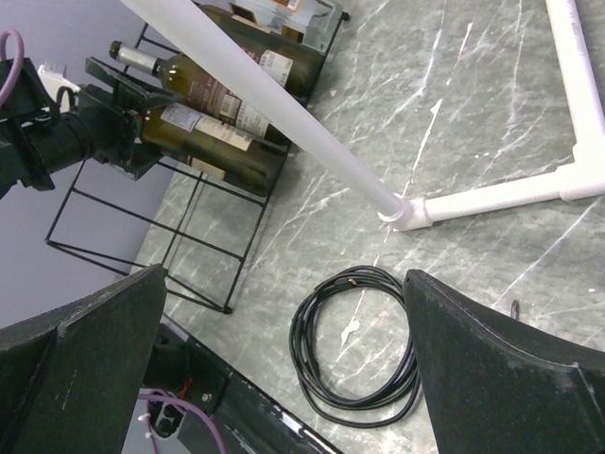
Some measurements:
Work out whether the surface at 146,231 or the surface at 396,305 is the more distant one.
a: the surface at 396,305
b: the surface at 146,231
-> b
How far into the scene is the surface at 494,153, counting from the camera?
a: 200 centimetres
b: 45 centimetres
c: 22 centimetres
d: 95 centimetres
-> b
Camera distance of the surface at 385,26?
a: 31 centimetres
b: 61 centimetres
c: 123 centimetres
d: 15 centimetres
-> b
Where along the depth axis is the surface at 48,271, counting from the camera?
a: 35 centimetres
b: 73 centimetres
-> b
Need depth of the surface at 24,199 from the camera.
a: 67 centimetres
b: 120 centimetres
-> a
